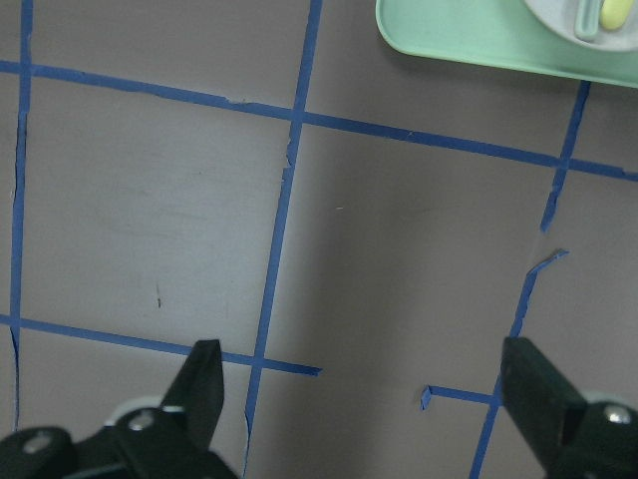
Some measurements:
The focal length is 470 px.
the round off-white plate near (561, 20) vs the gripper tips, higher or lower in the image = higher
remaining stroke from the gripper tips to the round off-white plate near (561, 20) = 0.27 m
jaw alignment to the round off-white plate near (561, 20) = 0.18 m to the right; 0.17 m up
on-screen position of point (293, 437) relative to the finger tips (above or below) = below
